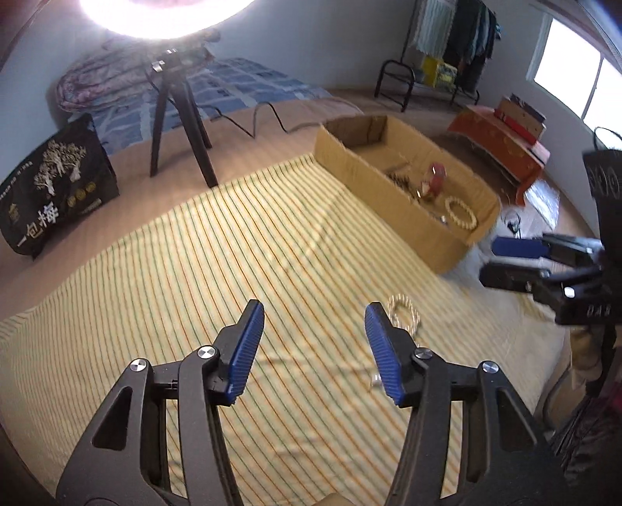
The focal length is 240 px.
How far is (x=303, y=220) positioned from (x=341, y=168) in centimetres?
9.1

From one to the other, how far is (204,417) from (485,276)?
172mm

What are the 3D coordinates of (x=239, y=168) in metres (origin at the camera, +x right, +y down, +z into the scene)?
(-0.108, -0.116, 0.335)

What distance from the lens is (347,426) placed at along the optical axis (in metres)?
0.151

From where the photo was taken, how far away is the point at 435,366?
0.212 feet

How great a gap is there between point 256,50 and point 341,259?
161.7 cm

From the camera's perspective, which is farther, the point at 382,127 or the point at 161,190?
the point at 382,127

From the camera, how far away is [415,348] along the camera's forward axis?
0.076 metres

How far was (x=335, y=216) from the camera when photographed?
28.6 centimetres

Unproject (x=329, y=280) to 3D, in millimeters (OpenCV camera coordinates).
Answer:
(17, 34, 233)

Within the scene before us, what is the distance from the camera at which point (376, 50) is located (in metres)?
1.504

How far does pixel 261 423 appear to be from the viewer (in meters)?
0.146

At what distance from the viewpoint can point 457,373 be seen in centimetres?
6.3

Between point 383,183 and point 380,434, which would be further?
point 383,183

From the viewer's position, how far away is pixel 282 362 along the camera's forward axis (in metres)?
0.181

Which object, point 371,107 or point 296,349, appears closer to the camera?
point 296,349

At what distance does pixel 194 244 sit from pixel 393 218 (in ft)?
0.749

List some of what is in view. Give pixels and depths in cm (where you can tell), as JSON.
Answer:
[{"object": "box", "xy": [381, 183], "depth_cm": 25.3}, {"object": "necklace", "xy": [404, 315]}]
